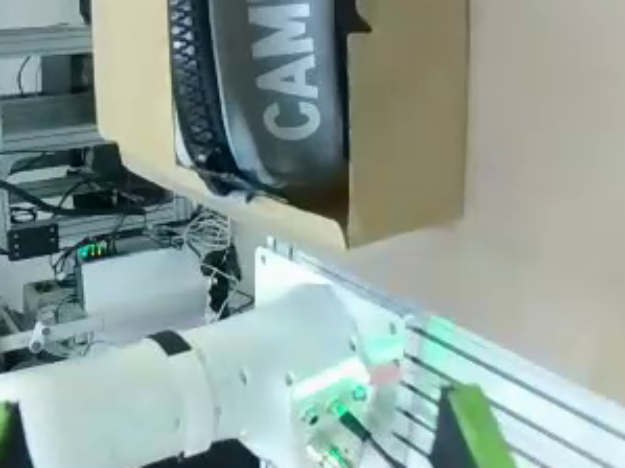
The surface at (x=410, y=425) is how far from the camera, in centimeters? Roughly 64.9cm from the viewpoint.
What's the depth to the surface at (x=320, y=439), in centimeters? 68.0cm.
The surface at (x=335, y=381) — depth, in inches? Estimated at 26.3in.
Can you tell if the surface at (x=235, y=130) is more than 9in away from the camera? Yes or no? Yes.
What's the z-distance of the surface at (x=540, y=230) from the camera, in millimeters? I'd say 371mm.
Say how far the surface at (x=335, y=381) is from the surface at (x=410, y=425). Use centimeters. Estimated: 7.8cm.
